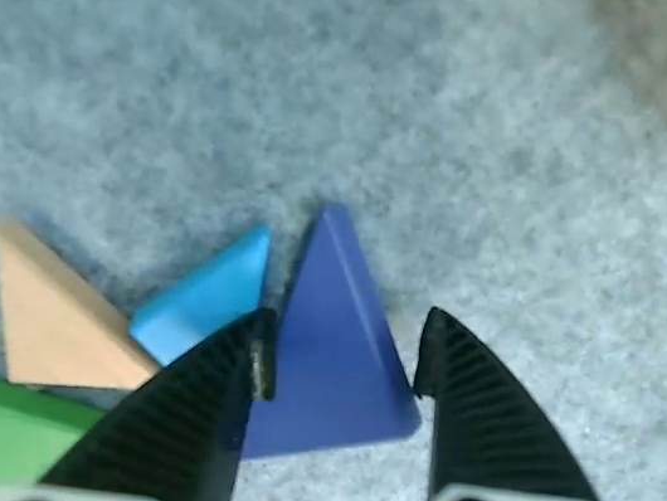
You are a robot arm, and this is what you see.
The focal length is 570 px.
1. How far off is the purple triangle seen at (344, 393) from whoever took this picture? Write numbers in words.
Five inches
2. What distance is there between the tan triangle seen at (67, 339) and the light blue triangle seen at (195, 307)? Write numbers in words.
One inch
